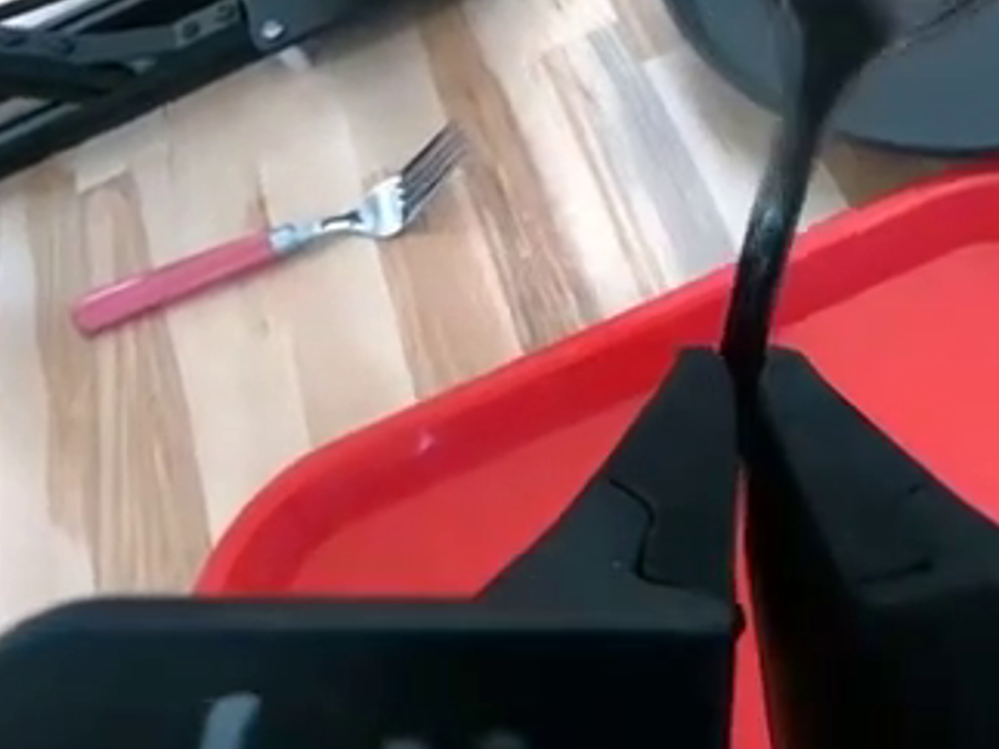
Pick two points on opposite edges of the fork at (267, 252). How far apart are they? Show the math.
Actual span ≈ 17.1 cm
Edge pixels: (93, 333), (458, 164)
Span in the image = √((458 - 93)² + (333 - 164)²) = 402 px
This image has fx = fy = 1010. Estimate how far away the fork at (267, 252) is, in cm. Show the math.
Distance = focal length · actual span / span in the image = 1010 · 17.1 / 402 = 43.0 cm
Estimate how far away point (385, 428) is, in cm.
34.5
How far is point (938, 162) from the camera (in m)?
0.369
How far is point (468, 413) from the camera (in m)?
0.344
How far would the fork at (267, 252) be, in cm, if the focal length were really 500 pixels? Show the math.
Distance = focal length · actual span / span in the image = 500 · 17.1 / 402 = 21.3 cm
